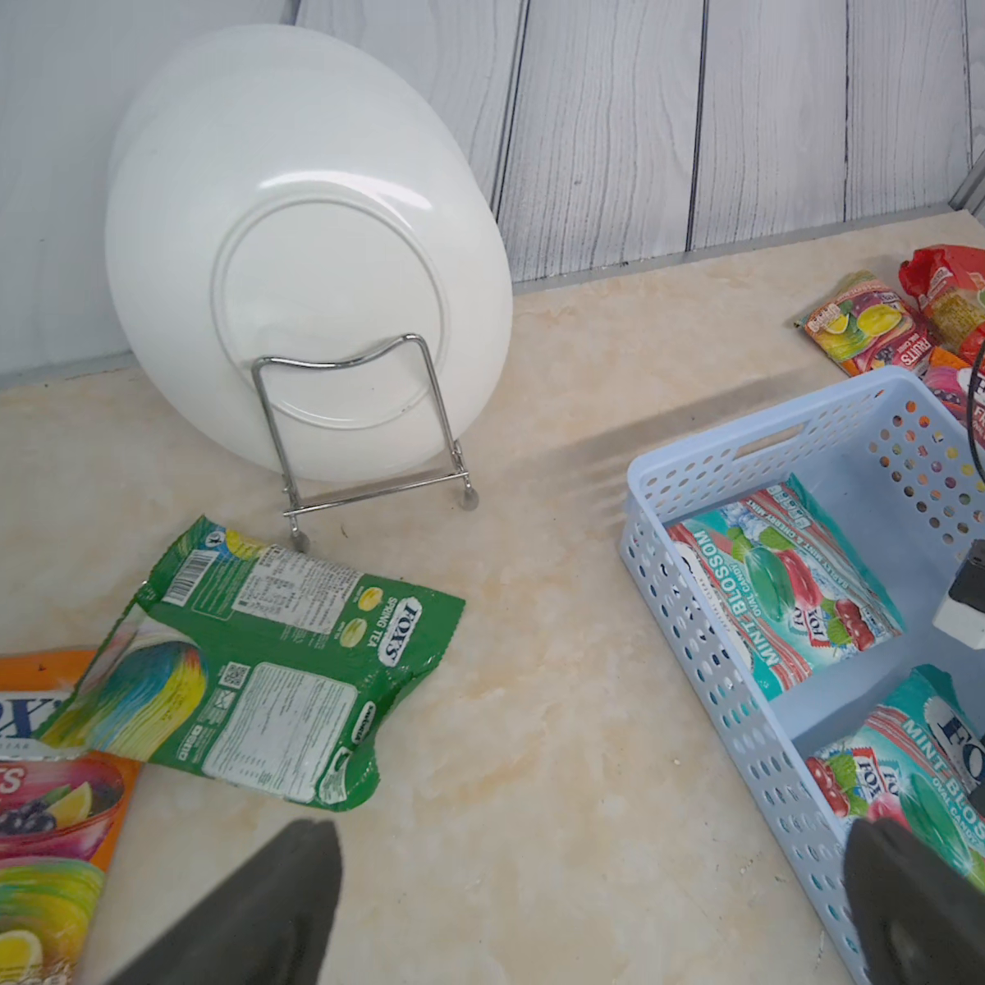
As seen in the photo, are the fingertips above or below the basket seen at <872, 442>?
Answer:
The fingertips appear below the basket seen at <872, 442> in the photo.
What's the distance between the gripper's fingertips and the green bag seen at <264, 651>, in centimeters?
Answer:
27.4 centimeters from the fingertips.
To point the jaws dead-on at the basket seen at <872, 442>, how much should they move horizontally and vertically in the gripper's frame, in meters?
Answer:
To line the gripper up with the basket seen at <872, 442> in its own frame, it should move 0.238 meters to the right and 0.060 meters down.
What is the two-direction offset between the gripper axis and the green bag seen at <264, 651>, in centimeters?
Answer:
The gripper should go 17.3 centimeters to the left and 11.1 centimeters down.
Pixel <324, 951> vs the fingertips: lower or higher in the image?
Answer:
Pixel <324, 951> is lower in the image.
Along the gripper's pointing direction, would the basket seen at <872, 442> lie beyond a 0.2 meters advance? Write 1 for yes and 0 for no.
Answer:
1
